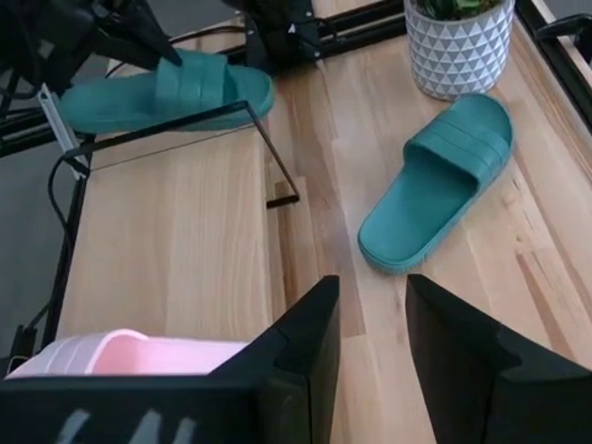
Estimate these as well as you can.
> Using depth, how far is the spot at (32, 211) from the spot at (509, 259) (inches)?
About 88.0 inches, straight-line.
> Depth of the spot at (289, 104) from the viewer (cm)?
64.9 centimeters or so.
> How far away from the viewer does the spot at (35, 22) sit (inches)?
It's about 15.3 inches away.
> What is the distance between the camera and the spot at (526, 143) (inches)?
Estimated at 19.2 inches.
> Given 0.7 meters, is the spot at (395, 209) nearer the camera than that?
yes
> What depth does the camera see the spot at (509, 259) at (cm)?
The depth is 42.7 centimeters.
